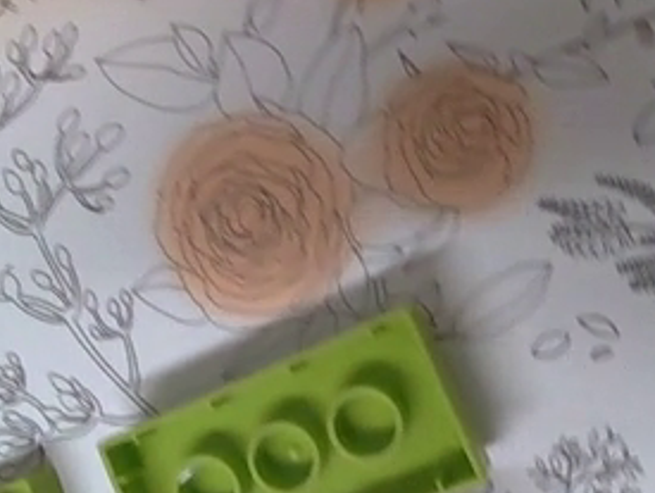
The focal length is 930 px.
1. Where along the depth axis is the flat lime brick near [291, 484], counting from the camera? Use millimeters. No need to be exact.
166
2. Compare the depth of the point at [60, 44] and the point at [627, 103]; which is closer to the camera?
point at [627, 103]
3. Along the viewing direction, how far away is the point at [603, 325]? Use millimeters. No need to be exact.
161
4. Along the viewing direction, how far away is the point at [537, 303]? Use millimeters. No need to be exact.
164
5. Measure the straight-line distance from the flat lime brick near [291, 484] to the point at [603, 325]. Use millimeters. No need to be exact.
61
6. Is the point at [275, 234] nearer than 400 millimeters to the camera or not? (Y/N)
Y.
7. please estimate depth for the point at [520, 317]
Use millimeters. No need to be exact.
165
